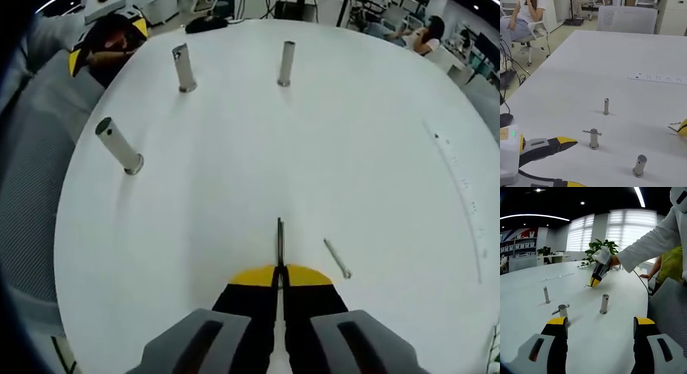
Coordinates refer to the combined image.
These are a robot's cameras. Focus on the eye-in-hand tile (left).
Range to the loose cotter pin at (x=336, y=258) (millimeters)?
Approximately 134 mm.
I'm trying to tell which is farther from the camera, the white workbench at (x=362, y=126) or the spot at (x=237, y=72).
That would be the spot at (x=237, y=72).
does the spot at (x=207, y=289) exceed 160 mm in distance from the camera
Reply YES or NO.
NO.
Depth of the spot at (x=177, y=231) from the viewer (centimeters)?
14.8 cm, roughly.
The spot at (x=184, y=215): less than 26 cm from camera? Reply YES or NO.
YES.
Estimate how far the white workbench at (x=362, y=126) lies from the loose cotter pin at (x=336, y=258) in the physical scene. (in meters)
The distance is about 0.161 m.
